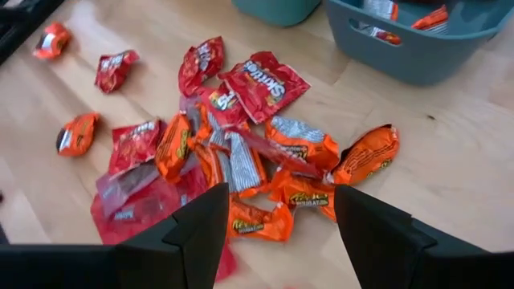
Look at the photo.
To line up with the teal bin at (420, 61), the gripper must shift right.
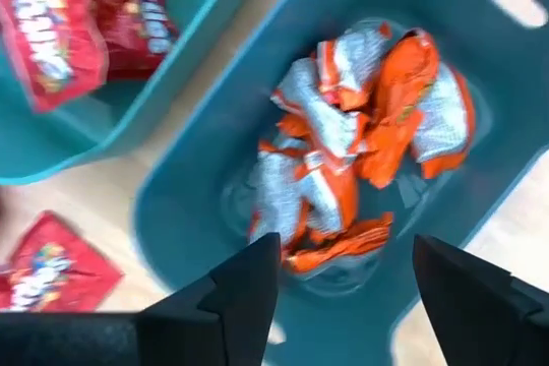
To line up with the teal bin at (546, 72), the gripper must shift right.
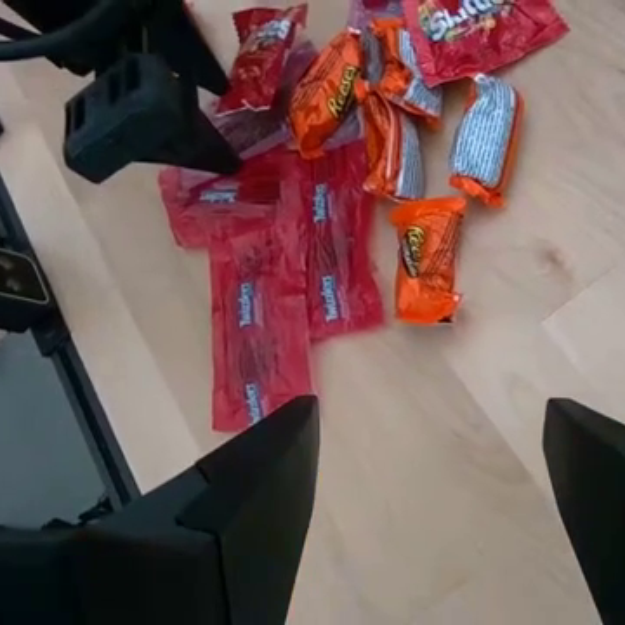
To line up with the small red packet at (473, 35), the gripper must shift right.
